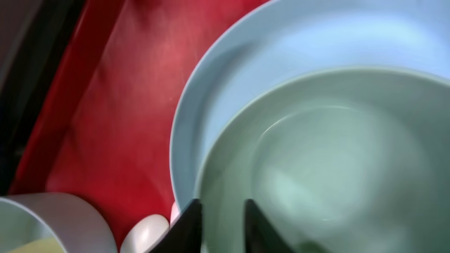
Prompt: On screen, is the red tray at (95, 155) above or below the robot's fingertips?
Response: The red tray at (95, 155) appears above the robot's fingertips in the image.

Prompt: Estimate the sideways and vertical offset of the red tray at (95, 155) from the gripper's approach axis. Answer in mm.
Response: Move 96 millimeters left and 21 millimeters down.

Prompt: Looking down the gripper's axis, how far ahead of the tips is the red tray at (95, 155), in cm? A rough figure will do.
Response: 7 centimeters along the approach axis.

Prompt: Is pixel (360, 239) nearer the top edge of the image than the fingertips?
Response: No.

